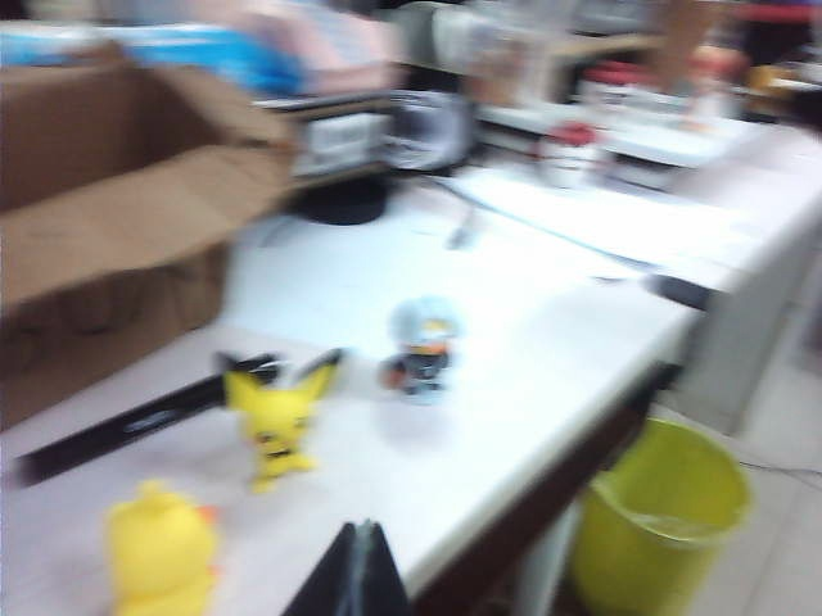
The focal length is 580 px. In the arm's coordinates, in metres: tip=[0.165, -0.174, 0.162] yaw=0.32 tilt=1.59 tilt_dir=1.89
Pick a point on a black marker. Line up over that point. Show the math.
Black marker: at (189, 401)
Spot straight below the gripper: below the image
Error right in the image ≈ -0.118 m
Error up in the image ≈ 0.199 m
Image right, in the arm's axes = (cos(yaw), sin(yaw)) = (cos(0.32), sin(0.32)) = (0.949, 0.315)
Image up, in the arm's axes = (-sin(yaw), cos(yaw)) = (-0.315, 0.949)
Move = error right * image right + error up * image up = -0.118 * (0.949, 0.315) + 0.199 * (-0.315, 0.949) = (-0.175, 0.152) m
New position = tip + move = (0.165, -0.174) + (-0.175, 0.152) = (-0.010, -0.022) m
Length of the move = sqrt((-0.175)^2 + 0.152^2) = 0.232 m
Lined up before moving (within 0.02 m)? 0.232 >= 0.02, so no
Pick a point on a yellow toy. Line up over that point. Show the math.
Yellow toy: at (161, 535)
Spot straight below the gripper: below the image
Error right in the image ≈ -0.082 m
Error up in the image ≈ 0.083 m
Image right, in the arm's axes = (cos(yaw), sin(yaw)) = (cos(0.32), sin(0.32)) = (0.949, 0.315)
Image up, in the arm's axes = (-sin(yaw), cos(yaw)) = (-0.315, 0.949)
Move = error right * image right + error up * image up = -0.082 * (0.949, 0.315) + 0.083 * (-0.315, 0.949) = (-0.104, 0.053) m
New position = tip + move = (0.165, -0.174) + (-0.104, 0.053) = (0.061, -0.121) m
Length of the move = sqrt((-0.104)^2 + 0.053^2) = 0.117 m
Lined up before moving (within 0.02 m)? 0.117 >= 0.02, so no
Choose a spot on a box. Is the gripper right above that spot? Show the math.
Box: at (126, 128)
Spot straight below the gripper: below the image
Error right in the image ≈ -0.187 m
Error up in the image ≈ 0.327 m
Image right, in the arm's axes = (cos(yaw), sin(yaw)) = (cos(0.32), sin(0.32)) = (0.949, 0.315)
Image up, in the arm's axes = (-sin(yaw), cos(yaw)) = (-0.315, 0.949)
Move = error right * image right + error up * image up = -0.187 * (0.949, 0.315) + 0.327 * (-0.315, 0.949) = (-0.280, 0.251) m
New position = tip + move = (0.165, -0.174) + (-0.280, 0.251) = (-0.115, 0.077) m
Length of the move = sqrt((-0.280)^2 + 0.251^2) = 0.376 m
Lined up (within 0.02 m)? 0.376 >= 0.02, so no
